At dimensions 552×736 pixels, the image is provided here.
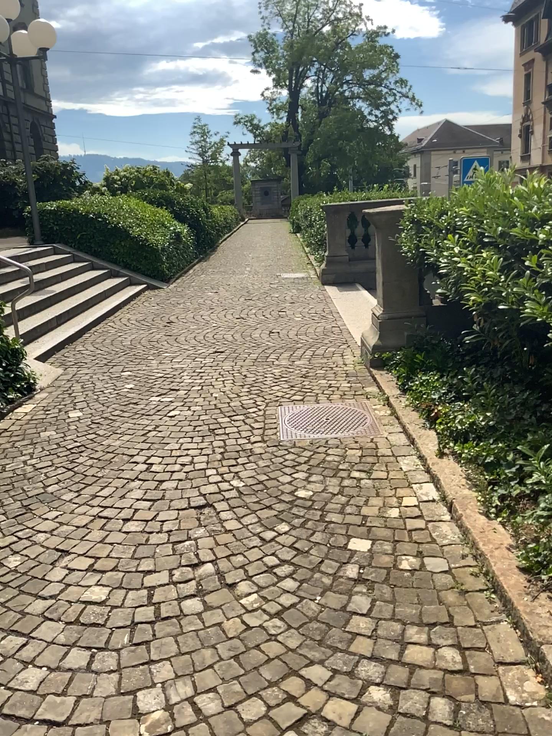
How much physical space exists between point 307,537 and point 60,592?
1.10 meters

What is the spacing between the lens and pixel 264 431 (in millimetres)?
4242

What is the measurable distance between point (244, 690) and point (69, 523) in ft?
4.79

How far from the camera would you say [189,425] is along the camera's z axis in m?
4.46

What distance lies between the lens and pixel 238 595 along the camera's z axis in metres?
2.44

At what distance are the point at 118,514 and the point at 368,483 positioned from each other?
1.35 metres

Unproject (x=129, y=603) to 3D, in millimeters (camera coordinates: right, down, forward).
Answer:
(-575, 965, 2418)

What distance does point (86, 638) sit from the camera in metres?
2.23

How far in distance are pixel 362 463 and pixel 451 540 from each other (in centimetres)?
96

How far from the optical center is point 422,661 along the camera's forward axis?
6.71ft

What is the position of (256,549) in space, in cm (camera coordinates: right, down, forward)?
(-9, 86, 278)

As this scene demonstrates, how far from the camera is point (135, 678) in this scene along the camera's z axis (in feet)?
6.66

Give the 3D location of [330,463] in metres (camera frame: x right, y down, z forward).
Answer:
(0.33, 0.62, 3.66)

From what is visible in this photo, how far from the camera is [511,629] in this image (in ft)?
7.00

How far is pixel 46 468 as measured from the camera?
3.76 meters

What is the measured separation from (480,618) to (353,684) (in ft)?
1.85

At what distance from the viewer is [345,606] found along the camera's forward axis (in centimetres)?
235
